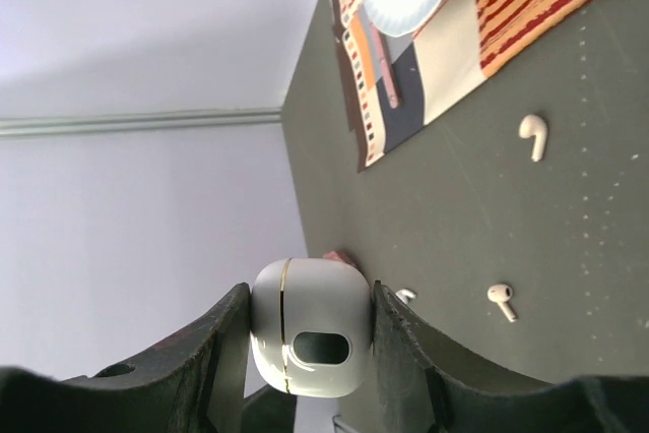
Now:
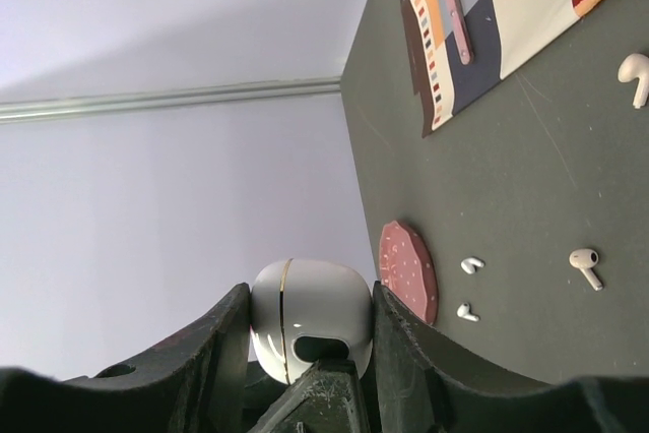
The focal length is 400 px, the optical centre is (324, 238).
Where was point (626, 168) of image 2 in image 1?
[530, 212]
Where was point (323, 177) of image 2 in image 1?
[264, 206]
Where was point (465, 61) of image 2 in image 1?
[394, 105]
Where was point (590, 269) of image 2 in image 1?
[506, 303]
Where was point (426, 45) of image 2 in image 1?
[359, 86]
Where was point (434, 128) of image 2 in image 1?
[367, 164]
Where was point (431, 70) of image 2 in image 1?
[364, 110]
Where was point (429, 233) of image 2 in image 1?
[365, 264]
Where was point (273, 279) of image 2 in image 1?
moved
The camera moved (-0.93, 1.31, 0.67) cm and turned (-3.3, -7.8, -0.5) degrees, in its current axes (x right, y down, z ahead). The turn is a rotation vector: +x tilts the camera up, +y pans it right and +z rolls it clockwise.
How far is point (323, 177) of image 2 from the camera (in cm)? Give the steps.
Same point in image 1: (264, 206)
Lens distortion: small
With the camera's turn undone = (264, 206) rotated by (3.3, 7.8, 0.5) degrees = (319, 183)
Shift in y = 183 - 177 = 6 px, too small to triangulate
Depth by eye ≈ 93.8 cm
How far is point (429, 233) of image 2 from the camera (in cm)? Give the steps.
Same point in image 1: (365, 264)
Lens distortion: small
With the camera's turn undone = (365, 264) rotated by (3.3, 7.8, 0.5) degrees = (421, 242)
Shift in y = 242 - 233 = 9 px, too small to triangulate
Depth by eye ≈ 57.5 cm
